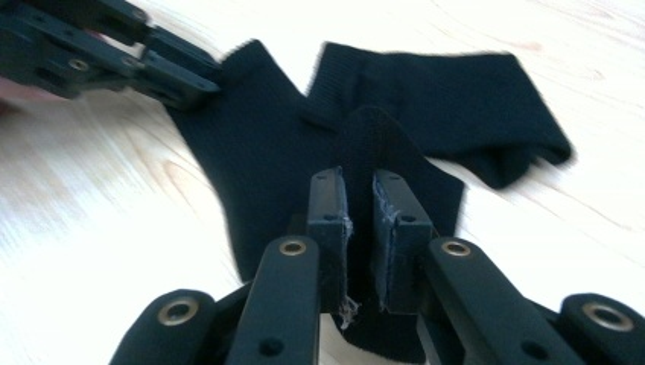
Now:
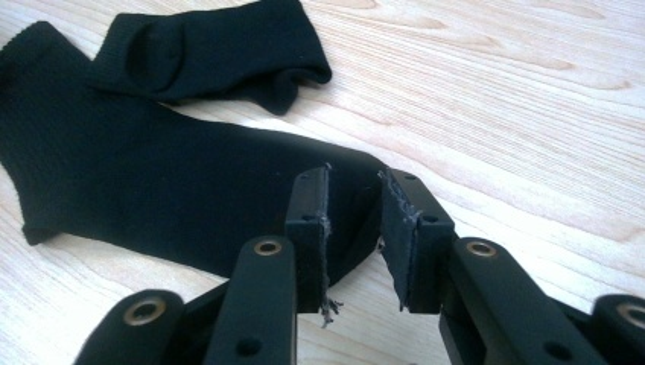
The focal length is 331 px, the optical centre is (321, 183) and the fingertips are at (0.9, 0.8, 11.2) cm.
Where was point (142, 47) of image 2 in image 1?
[356, 85]
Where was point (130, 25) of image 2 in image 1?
[341, 57]
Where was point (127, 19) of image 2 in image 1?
[337, 49]
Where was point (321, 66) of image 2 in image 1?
[566, 150]
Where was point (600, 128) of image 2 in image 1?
out of view
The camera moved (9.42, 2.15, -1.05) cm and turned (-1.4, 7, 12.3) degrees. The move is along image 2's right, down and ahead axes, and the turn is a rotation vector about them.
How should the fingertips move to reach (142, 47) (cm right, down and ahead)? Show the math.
In image 1: (356, 85)
Lens distortion: small
Without the rotation = (356, 85) rotated by (1.4, -7, -12.3) degrees = (293, 75)
Parallax in x = 293 − 142 = 151 px
Pixels from centre = 293 − 321 = -28 px
Depth = (focal length × move right − pixels from centre × move ahead) ÷ parallax = (331 × 9.42 − (-28) × (-1.05)) ÷ 151 = (3118.02 − 29.4) ÷ 151 = 3088.62 ÷ 151 = 20.5 cm
Right of the camera = (x − centre x) × depth ÷ focal length = (142 − 321) × 20.5 ÷ 331 = -11.1 cm
Down from the camera = (y − centre y) × depth ÷ focal length = (47 − 183) × 20.5 ÷ 331 = -8.4 cm
Offset = (right, down, depth) − fingertips = (-11.1, -8.4, 20.5) − (0.9, 0.8, 11.2) = (-12.0, -9.2, 9.3) cm
If I closed now, would that point be between the fingertips? no
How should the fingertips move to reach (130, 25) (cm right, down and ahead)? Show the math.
In image 1: (341, 57)
Lens distortion: small
Without the rotation = (341, 57) rotated by (1.4, -7, -12.3) degrees = (272, 50)
Parallax in x = 272 − 130 = 142 px
Pixels from centre = 272 − 321 = -49 px
Depth = (focal length × move right − pixels from centre × move ahead) ÷ parallax = (331 × 9.42 − (-49) × (-1.05)) ÷ 142 = (3118.02 − 51.45) ÷ 142 = 3066.57 ÷ 142 = 21.6 cm
Right of the camera ≈ -12.6 cm
Down from the camera ≈ -10.5 cm
Offset = (right, down, depth) − fingertips = (-12.6, -10.5, 21.6) − (0.9, 0.8, 11.2) = (-13.5, -11.3, 10.4) cm
If I closed now, would that point be between the fingertips? no
